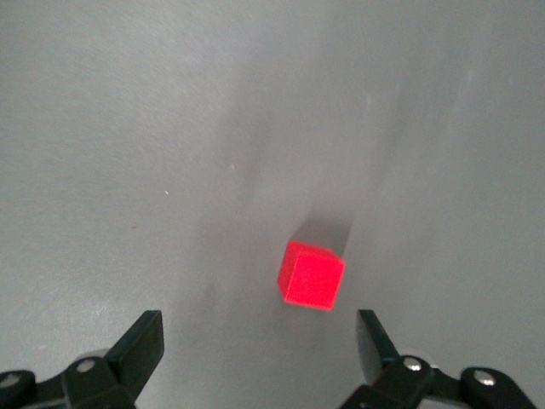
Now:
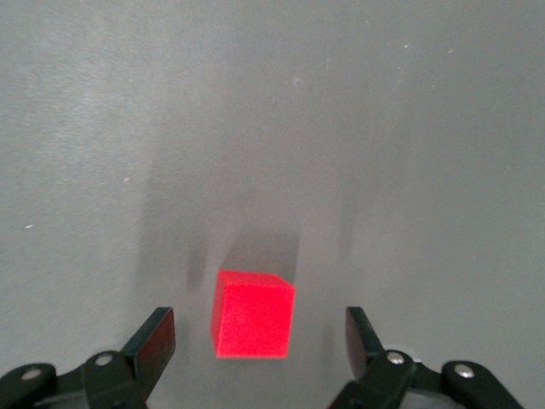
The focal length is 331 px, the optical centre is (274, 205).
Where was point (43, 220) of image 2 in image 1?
[175, 189]
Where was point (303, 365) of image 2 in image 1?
[340, 318]
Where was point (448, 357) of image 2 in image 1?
[457, 335]
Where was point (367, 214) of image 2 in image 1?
[409, 212]
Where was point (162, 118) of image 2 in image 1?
[262, 122]
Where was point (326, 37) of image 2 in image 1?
[399, 62]
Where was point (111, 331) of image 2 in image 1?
[211, 271]
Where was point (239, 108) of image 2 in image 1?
[320, 119]
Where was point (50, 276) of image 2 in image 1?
[176, 228]
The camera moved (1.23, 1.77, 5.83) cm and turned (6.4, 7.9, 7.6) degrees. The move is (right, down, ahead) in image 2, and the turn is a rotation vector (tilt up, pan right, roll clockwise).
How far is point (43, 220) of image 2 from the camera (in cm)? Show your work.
In image 1: (175, 189)
Lens distortion: small
With the camera's turn undone = (175, 189) rotated by (-6.4, -7.9, -7.6) degrees = (124, 243)
Disparity in x = 124 - 43 = 81 px
Pixels from centre = 124 - 274 = -150 px
Depth = (focal length * move right - pixels from centre * move ahead) / disparity = (331 * 1.23 - (-150) * 5.83) / 81 = (407.13 - (-874.5)) / 81 = 1281.63 / 81 = 15.8 cm
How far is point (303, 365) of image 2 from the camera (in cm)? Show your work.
In image 1: (340, 318)
Lens distortion: small
With the camera's turn undone = (340, 318) rotated by (-6.4, -7.9, -7.6) degrees = (313, 351)
Disparity in y = 351 - 365 = -14 px
Pixels from centre = 351 - 205 = 146 px
Depth = (focal length * move down - pixels from centre * move ahead) / disparity = (331 * 1.77 - 146 * 5.83) / (-14) = (585.87 - 851.18) / (-14) = -265.31 / (-14) = 19.0 cm
